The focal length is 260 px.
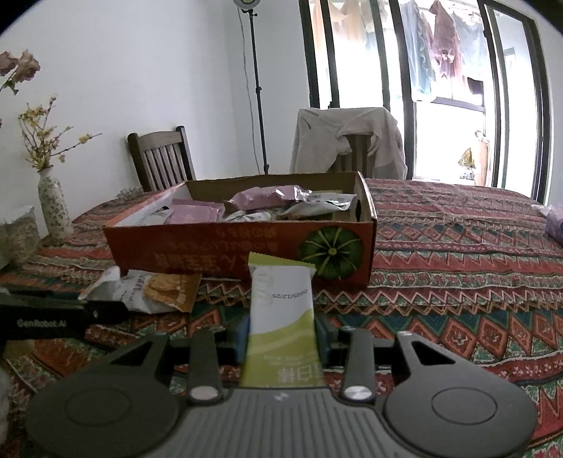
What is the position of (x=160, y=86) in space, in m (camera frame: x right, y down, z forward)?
(-0.580, -0.799, 0.956)

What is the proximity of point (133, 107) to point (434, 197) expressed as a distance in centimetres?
110.8

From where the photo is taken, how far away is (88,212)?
2.183ft

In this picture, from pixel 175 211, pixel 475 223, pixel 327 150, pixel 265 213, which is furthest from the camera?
pixel 327 150

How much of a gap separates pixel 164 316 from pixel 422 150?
12.065 feet

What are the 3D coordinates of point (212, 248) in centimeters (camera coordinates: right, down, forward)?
(-7.1, -0.6, 25.8)

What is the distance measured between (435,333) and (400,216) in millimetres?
271

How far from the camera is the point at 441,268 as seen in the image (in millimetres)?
259

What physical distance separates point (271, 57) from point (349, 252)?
1.98 m

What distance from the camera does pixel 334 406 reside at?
0.05 m

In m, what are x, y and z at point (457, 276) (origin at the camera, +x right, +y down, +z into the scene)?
(0.193, 0.024, 0.242)

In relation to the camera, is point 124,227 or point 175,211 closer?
point 124,227

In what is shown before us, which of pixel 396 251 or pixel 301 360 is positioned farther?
pixel 396 251

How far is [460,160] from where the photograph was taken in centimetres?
294.6

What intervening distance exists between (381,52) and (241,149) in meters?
1.39

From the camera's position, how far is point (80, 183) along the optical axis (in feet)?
2.11

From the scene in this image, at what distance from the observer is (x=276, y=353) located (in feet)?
0.38

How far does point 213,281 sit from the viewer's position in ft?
0.92

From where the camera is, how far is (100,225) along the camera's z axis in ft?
1.76

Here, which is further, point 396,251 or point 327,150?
point 327,150

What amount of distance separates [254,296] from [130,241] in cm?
21.3

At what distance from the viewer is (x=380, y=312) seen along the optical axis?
0.21 meters

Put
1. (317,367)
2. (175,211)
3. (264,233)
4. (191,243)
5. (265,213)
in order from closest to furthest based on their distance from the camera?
1. (317,367)
2. (264,233)
3. (191,243)
4. (265,213)
5. (175,211)
